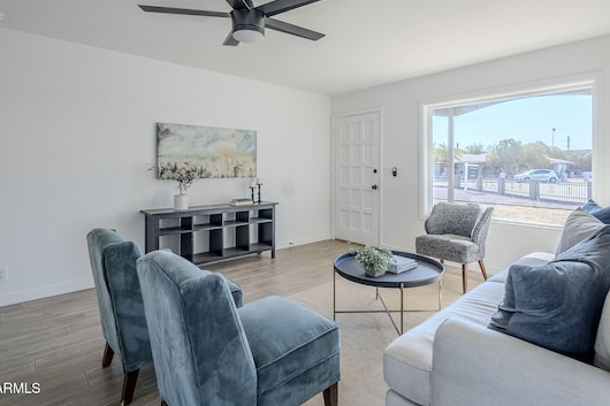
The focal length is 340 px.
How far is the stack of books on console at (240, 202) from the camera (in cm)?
438.9
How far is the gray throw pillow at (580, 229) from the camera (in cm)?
205.0
